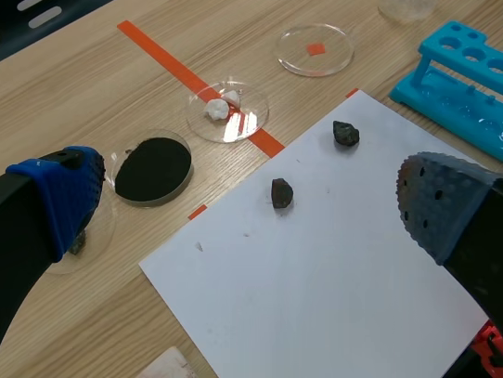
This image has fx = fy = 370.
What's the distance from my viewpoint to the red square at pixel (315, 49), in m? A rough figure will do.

0.45 meters

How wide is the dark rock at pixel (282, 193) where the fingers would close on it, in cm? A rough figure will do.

2 centimeters

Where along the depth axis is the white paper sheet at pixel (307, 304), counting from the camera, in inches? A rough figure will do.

11 inches

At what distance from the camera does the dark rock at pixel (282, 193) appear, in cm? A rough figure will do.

32 centimeters

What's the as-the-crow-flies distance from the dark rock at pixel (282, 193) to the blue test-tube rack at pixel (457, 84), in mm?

225 millimeters

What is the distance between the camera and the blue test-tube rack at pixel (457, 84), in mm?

373 millimeters

